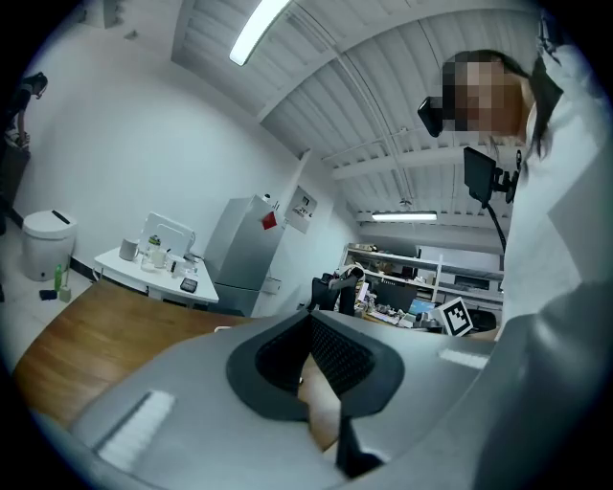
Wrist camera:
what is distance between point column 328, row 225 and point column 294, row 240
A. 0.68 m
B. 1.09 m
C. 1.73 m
B
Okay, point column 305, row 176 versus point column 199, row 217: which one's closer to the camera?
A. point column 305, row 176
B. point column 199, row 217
B
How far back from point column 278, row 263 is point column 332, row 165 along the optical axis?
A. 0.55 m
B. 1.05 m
A
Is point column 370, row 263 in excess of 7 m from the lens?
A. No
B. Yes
A
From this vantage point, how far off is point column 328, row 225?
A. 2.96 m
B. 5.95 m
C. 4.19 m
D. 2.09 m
A
